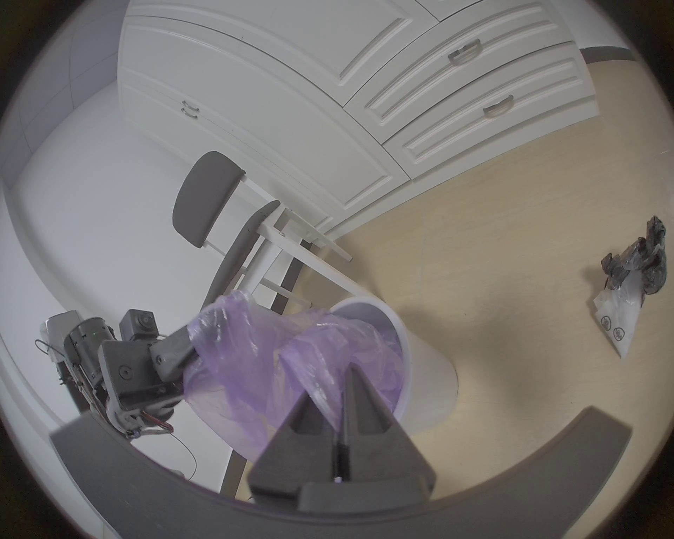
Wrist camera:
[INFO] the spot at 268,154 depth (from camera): 705 millimetres
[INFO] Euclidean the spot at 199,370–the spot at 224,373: 17 millimetres
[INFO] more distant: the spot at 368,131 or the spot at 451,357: The spot at 368,131
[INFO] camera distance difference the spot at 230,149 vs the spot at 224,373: 619 millimetres
